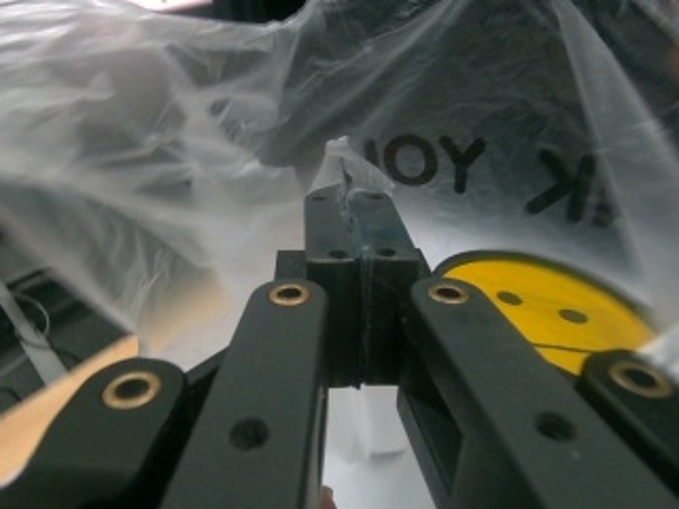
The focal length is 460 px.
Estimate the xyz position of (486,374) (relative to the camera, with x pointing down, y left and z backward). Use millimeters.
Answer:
(16, -19, -60)

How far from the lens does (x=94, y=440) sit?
5.1cm

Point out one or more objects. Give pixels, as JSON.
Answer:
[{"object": "film", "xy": [349, 168]}]

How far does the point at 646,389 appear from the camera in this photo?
0.207 ft

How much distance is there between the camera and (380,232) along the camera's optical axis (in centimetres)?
9.7

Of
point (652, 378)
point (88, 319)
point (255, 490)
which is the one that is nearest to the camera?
point (255, 490)

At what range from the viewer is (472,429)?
5.8 cm

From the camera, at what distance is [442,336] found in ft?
0.223

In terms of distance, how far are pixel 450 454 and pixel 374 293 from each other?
0.030 m

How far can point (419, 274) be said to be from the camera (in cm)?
8.8

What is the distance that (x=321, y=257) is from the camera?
0.087 m

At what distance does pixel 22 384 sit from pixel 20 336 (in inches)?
6.91

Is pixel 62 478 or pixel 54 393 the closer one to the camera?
pixel 62 478

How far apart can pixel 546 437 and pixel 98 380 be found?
0.055 meters

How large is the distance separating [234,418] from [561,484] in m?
0.034

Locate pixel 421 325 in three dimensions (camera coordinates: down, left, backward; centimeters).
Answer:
(1.1, -1.3, -7.4)

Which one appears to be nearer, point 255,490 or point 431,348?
point 255,490

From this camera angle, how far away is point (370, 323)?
0.089 m
